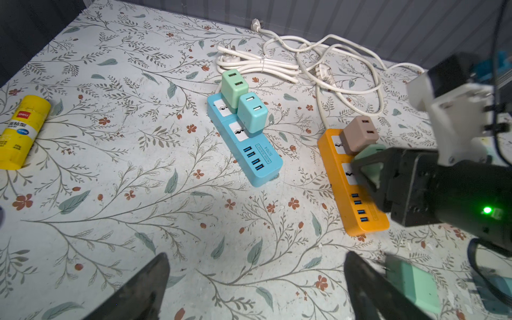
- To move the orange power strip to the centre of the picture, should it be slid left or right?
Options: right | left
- left
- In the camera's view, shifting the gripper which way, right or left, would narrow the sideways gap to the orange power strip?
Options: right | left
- right
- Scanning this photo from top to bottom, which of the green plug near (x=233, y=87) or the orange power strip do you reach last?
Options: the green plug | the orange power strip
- the orange power strip
